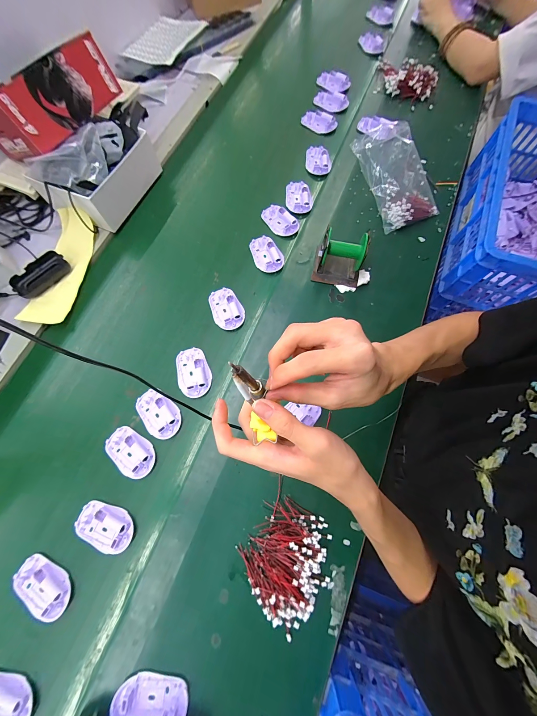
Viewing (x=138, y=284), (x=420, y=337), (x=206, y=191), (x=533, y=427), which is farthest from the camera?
(x=206, y=191)

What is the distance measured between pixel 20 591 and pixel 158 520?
210mm

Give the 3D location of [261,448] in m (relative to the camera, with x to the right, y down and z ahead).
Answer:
(-0.006, 0.079, 0.223)

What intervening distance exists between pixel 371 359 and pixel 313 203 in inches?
21.18

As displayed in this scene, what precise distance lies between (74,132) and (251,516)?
30.56 inches

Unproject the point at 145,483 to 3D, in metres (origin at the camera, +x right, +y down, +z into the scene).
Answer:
(-0.207, 0.211, 0.430)

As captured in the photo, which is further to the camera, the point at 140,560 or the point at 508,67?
the point at 508,67

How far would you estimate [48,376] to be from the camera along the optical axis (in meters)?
0.500

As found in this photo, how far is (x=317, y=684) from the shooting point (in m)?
0.354

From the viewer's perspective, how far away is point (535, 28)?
538 mm

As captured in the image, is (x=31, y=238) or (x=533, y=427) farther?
(x=31, y=238)

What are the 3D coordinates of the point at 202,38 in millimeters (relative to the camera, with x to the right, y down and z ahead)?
(-179, -862, 688)

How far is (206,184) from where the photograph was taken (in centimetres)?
62.3

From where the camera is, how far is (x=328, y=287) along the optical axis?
528 millimetres

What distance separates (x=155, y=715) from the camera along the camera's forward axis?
1.091 ft

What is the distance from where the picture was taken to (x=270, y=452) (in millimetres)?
220

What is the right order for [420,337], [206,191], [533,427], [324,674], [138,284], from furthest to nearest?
[206,191] > [138,284] > [324,674] > [420,337] > [533,427]

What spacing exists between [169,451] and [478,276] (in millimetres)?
696

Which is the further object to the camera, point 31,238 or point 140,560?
point 31,238

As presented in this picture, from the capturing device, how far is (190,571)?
0.390m

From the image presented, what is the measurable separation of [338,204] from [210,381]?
0.495 metres

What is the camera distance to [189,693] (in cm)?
34.6

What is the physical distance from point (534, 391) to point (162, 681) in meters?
0.581
